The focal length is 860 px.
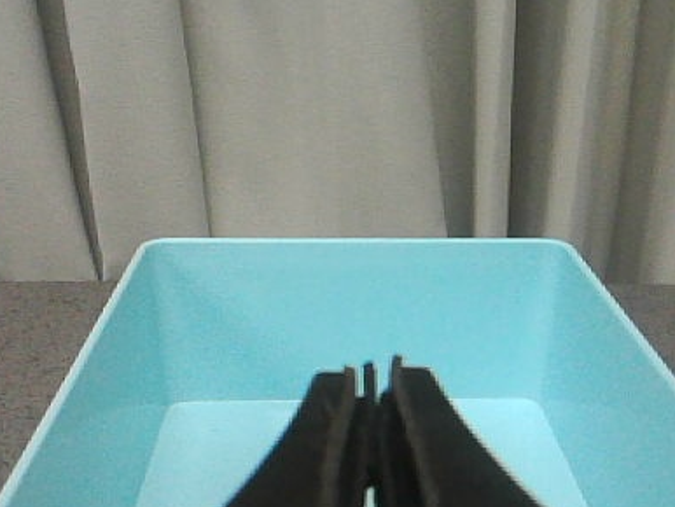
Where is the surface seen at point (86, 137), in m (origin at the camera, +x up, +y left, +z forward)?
(0.085, 0.183, 0.633)

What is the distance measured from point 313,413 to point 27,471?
0.208m

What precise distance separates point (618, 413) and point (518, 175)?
13.27 inches

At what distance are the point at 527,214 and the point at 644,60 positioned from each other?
0.152 m

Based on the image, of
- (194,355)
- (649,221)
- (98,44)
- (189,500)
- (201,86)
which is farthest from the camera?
(649,221)

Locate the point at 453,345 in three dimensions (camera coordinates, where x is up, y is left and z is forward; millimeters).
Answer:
(-54, -68, 501)

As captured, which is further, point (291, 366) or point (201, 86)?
point (201, 86)

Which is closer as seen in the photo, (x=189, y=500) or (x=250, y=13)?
(x=189, y=500)

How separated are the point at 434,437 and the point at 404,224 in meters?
0.579

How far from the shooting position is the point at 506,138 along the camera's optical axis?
65.6 cm

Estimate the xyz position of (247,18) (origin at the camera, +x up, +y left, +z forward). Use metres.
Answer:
(0.172, 0.066, 0.626)

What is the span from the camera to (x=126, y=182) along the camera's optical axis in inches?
25.62

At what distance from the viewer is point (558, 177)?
26.67 inches

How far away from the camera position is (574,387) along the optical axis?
0.448m

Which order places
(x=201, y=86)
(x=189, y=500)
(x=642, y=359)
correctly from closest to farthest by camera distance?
(x=642, y=359), (x=189, y=500), (x=201, y=86)

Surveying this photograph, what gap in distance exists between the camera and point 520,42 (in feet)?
2.135

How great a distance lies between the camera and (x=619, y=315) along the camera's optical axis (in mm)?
393

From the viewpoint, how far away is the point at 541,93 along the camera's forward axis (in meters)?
0.665

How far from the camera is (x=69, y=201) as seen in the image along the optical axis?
66.4cm

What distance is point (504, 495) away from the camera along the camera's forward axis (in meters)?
0.084

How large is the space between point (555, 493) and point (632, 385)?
0.288ft

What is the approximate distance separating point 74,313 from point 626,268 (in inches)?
17.67

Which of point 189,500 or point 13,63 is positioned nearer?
point 189,500
